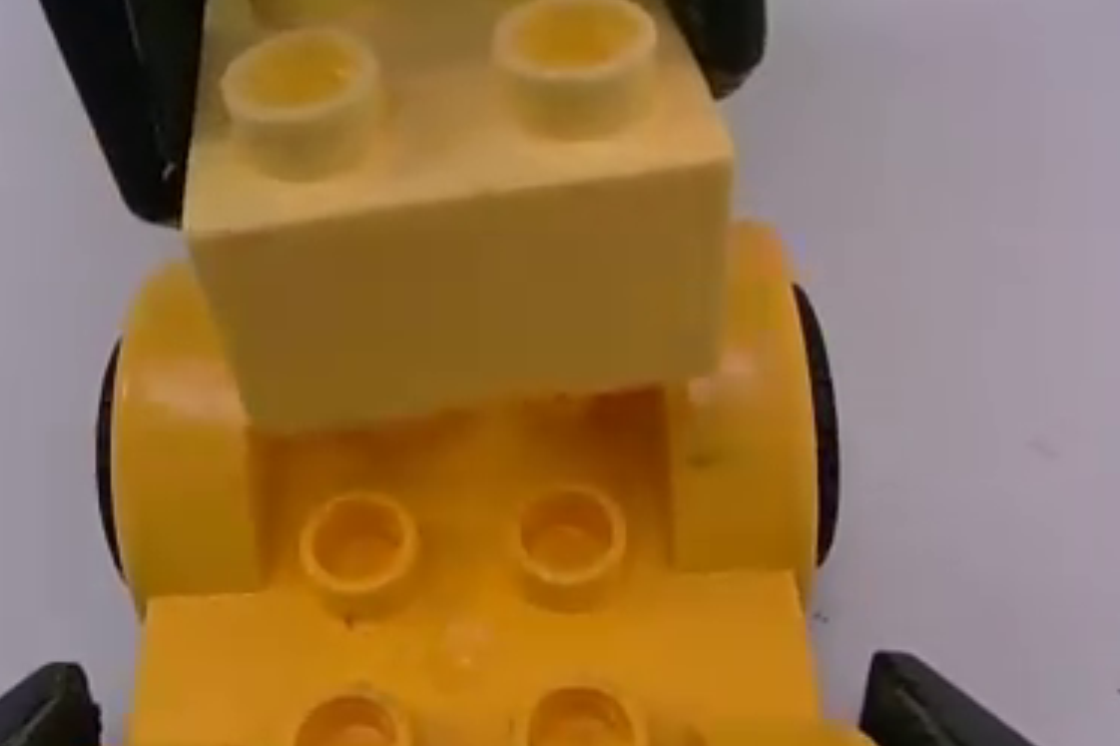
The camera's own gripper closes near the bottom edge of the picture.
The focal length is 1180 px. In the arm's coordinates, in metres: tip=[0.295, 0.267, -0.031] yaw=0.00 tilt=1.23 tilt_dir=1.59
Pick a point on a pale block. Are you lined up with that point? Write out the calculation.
Pale block: pixel (456, 268)
Spot straight below the gripper: (482, 726)
Gap right in the image ≈ 0.000 m
Gap up in the image ≈ 0.013 m
Image right, in the arm's axes = (cos(yaw), sin(yaw)) = (cos(0.00), sin(0.00)) = (1.000, 0.000)
Image up, in the arm's axes = (-sin(yaw), cos(yaw)) = (0.000, 1.000)
Move = gap right × image right + gap up × image up = 0.000 × (1.000, 0.000) + 0.013 × (0.000, 1.000) = (0.000, 0.013) m
New position = tip + move = (0.295, 0.267) + (0.000, 0.013) = (0.295, 0.280) m
Length of the move = √(0.000² + 0.013²) = 0.013 m
Lined up (within 0.02 m)? 0.013 < 0.02, so yes
